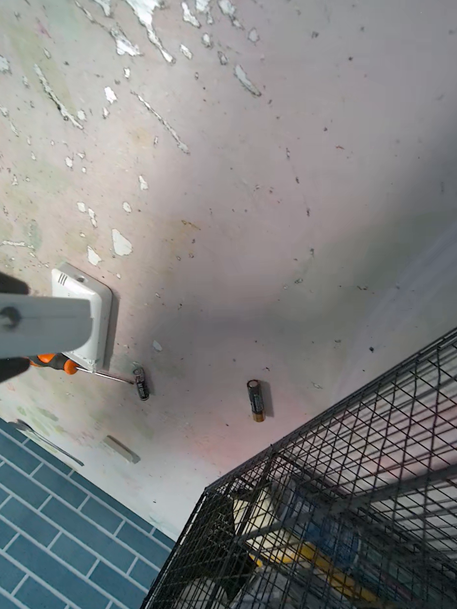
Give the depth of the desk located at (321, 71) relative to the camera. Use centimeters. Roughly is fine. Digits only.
15
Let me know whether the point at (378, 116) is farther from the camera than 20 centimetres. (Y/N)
N
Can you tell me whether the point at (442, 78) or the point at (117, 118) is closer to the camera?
point at (442, 78)
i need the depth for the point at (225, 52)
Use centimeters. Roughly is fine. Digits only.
16
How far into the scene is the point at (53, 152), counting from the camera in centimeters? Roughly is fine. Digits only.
23
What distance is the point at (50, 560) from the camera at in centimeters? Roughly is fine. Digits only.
60
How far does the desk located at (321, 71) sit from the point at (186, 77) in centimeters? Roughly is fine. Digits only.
6
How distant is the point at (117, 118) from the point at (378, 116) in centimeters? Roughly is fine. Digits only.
13
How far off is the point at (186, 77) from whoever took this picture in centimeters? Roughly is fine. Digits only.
17
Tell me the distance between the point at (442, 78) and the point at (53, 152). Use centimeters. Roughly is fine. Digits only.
21
